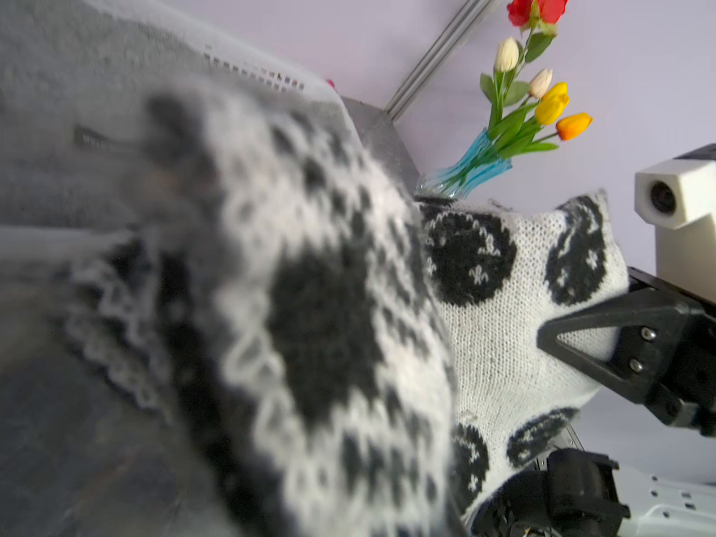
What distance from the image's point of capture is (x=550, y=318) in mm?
176

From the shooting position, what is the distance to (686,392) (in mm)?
154

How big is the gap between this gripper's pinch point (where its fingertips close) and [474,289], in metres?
0.102

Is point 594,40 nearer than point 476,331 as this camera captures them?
No

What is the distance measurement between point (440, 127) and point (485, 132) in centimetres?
21.2

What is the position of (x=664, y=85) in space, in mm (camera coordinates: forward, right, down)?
(462, 510, -286)

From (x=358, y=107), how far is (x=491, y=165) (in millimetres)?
346

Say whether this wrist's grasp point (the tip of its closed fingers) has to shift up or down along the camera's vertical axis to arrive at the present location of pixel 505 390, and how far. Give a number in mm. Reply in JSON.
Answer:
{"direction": "down", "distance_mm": 22}

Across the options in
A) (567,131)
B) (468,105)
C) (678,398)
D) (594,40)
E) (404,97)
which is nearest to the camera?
(678,398)

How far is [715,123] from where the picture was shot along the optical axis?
431 mm

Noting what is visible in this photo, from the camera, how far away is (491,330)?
6.84 inches

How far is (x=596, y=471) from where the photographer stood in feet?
1.120

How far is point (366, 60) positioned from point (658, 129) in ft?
1.815

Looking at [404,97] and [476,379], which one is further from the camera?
[404,97]

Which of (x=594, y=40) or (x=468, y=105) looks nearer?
(x=594, y=40)

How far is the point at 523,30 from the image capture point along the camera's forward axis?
479mm

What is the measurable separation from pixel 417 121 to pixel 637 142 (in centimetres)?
45.0

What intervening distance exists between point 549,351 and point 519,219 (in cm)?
8.1

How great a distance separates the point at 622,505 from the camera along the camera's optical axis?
31.1 centimetres

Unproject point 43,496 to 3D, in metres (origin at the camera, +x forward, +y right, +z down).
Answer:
(0.203, -0.195, 0.133)

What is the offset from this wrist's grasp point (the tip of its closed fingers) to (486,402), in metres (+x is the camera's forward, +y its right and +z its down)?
(0.090, 0.075, 0.030)

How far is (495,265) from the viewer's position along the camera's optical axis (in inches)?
6.54

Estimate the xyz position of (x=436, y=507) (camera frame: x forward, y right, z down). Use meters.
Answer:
(0.061, 0.016, 0.046)

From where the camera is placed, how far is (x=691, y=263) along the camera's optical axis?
0.161 metres

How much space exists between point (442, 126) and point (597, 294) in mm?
642

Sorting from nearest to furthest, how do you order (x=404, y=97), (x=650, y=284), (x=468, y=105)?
(x=650, y=284), (x=468, y=105), (x=404, y=97)

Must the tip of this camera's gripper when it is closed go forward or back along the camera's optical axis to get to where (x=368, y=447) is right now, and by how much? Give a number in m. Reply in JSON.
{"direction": "back", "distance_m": 0.039}
